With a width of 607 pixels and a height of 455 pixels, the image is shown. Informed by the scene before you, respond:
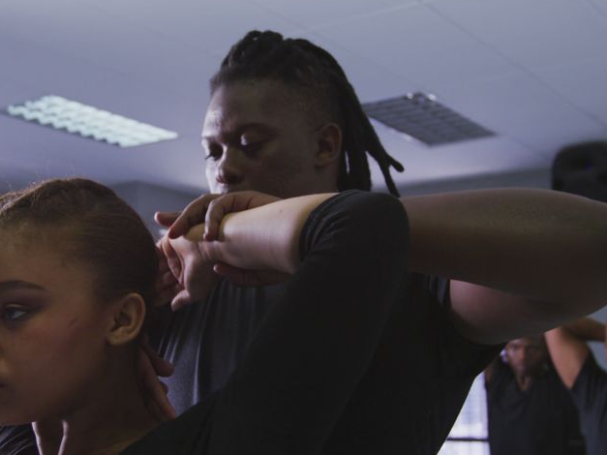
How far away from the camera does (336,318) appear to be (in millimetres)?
665

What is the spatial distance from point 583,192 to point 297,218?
5.66m

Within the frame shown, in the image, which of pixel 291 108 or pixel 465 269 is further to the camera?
pixel 291 108

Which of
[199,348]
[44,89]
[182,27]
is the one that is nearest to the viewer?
[199,348]

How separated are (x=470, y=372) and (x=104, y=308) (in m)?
0.41

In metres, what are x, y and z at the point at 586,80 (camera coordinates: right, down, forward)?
(1.39, -0.73, 4.78)

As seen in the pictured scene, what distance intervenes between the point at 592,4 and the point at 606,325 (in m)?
1.25

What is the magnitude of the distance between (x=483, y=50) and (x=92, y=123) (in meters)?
2.54

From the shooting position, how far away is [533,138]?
5938 mm

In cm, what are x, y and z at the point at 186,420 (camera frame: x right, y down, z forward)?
(-9, 16, 76)

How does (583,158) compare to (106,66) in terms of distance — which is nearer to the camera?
(106,66)

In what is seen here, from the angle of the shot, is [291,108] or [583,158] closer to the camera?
[291,108]

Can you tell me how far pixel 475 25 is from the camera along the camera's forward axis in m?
3.98

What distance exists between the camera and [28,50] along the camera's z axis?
4.22 metres

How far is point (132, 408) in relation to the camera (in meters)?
0.86

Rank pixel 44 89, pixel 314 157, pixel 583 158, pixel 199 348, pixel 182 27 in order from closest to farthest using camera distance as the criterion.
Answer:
pixel 199 348, pixel 314 157, pixel 182 27, pixel 44 89, pixel 583 158

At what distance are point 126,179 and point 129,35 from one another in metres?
3.20

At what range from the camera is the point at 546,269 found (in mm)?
820

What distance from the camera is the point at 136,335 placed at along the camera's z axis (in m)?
0.86

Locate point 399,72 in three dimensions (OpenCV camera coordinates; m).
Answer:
(0.46, -0.74, 4.56)

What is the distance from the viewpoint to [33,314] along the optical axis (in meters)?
0.79

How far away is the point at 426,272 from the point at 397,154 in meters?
5.56

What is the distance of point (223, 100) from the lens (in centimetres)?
122
